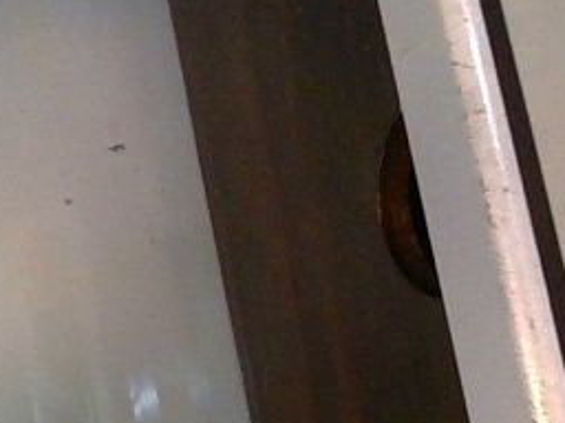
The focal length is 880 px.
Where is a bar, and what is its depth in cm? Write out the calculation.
Location: (506, 364)
Endpoints: (441, 279), (539, 254)
Size in the image = √((539 − 441)² + (279 − 254)²) = 101 px
True size ≈ 1.4 cm
Distance from the camera = focal length × true size / size in the image = 880 × 1.4 / 101 = 12.2 cm
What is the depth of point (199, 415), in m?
0.264
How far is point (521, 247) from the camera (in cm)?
11.1
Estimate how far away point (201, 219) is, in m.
0.276
